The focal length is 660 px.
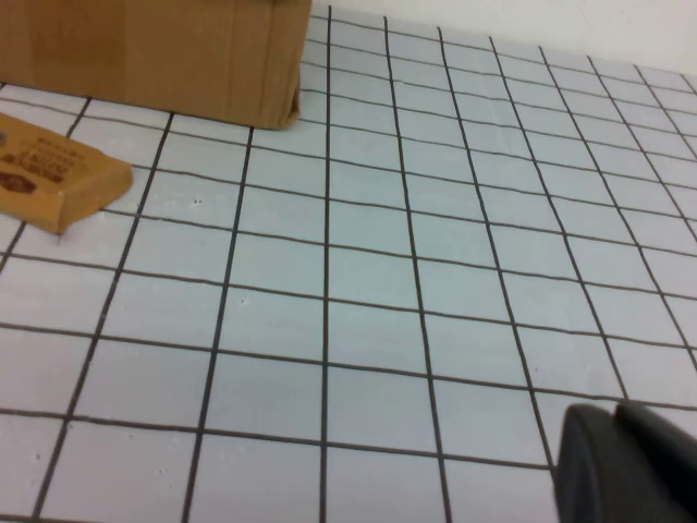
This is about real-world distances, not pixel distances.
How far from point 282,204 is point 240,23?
103mm

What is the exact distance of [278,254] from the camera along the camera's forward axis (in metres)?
0.333

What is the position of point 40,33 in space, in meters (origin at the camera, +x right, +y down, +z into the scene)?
(-0.167, -0.134, 0.366)

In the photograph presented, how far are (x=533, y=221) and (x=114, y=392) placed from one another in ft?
0.856

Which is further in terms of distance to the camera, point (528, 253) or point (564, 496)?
point (528, 253)

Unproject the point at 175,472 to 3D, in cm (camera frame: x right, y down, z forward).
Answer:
(-6.1, 7.1, 24.0)

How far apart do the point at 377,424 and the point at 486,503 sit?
52 millimetres

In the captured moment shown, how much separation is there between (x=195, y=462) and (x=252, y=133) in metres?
0.224

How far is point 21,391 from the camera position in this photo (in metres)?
0.249

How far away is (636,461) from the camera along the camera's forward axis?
0.094 meters

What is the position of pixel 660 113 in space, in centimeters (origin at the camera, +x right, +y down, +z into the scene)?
(26.0, -13.4, 55.0)

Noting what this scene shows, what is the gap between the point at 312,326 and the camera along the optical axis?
30.3 cm

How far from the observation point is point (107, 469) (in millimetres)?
235

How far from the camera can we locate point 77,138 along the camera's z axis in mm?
364

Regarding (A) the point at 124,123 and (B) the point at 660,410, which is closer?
(B) the point at 660,410

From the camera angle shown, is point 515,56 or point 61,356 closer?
point 61,356

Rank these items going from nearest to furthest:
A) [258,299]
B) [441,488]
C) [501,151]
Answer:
[441,488], [258,299], [501,151]

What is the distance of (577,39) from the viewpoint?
1.946 ft

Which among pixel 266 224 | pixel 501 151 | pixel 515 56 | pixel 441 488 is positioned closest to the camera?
pixel 441 488

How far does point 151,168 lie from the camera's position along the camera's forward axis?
36.0 cm

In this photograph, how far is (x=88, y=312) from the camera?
282mm

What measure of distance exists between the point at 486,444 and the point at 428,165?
0.201 metres

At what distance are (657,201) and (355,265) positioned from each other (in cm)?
23.6
